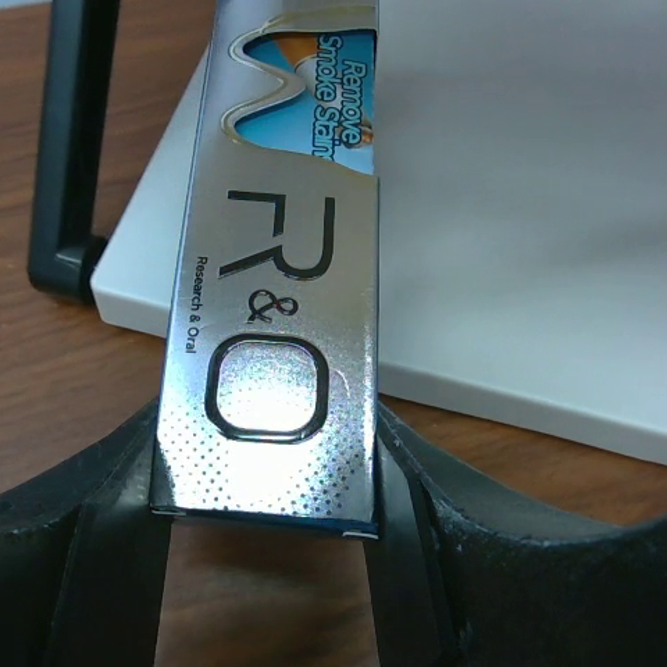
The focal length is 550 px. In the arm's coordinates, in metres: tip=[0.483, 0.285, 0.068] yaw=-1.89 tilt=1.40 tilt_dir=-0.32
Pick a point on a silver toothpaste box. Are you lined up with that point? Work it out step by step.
Silver toothpaste box: pixel (267, 348)
Spot straight below the gripper: (265, 407)
Error right in the picture ≈ 0.001 m
Error up in the picture ≈ 0.000 m
Picture right, in the arm's axes = (cos(yaw), sin(yaw)) = (cos(-1.89), sin(-1.89)) = (-0.314, -0.949)
Picture up, in the arm's axes = (-sin(yaw), cos(yaw)) = (0.949, -0.314)
Move = error right * picture right + error up * picture up = 0.001 * (-0.314, -0.949) + 0.000 * (0.949, -0.314) = (0.000, -0.001) m
Goal = tip + move = (0.483, 0.285) + (0.000, -0.001) = (0.483, 0.284) m
Length of the move = sqrt(0.000^2 + (-0.001)^2) = 0.001 m
Lined up (within 0.02 m)? 0.001 < 0.02, so yes
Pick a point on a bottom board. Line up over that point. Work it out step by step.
Bottom board: pixel (537, 209)
Spot straight below the gripper: (265, 407)
Error right in the picture ≈ 0.103 m
Error up in the picture ≈ 0.088 m
Picture right, in the arm's axes = (cos(yaw), sin(yaw)) = (cos(-1.89), sin(-1.89)) = (-0.314, -0.949)
Picture up, in the arm's axes = (-sin(yaw), cos(yaw)) = (0.949, -0.314)
Move = error right * picture right + error up * picture up = 0.103 * (-0.314, -0.949) + 0.088 * (0.949, -0.314) = (0.051, -0.125) m
Goal = tip + move = (0.483, 0.285) + (0.051, -0.125) = (0.534, 0.160) m
Length of the move = sqrt(0.051^2 + (-0.125)^2) = 0.135 m
Already lined up (within 0.02 m)? 0.135 >= 0.02, so no
